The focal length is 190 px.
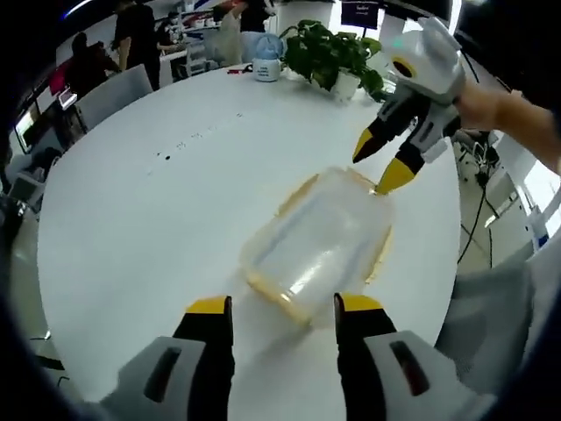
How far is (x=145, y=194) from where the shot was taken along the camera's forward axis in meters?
0.26

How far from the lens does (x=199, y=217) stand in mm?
245

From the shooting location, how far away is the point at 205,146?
33.3 cm

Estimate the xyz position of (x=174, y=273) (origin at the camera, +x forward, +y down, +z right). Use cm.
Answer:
(19.6, 8.0, -13.9)

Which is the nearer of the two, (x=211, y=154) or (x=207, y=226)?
(x=207, y=226)

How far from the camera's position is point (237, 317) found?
0.590 feet

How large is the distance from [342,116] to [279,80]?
346 mm

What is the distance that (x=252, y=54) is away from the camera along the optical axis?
0.54 meters

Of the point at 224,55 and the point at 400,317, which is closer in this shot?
the point at 400,317

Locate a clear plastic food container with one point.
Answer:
(317, 246)

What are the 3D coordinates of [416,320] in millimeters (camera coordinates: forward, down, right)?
(185, 163, 196)

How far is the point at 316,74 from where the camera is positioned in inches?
19.14

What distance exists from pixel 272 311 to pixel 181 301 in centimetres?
11.0

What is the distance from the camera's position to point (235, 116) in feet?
1.34

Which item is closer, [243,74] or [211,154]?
[211,154]

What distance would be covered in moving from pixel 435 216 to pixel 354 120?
34.2 centimetres

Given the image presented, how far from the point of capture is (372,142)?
204 millimetres

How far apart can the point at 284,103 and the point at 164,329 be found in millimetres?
577
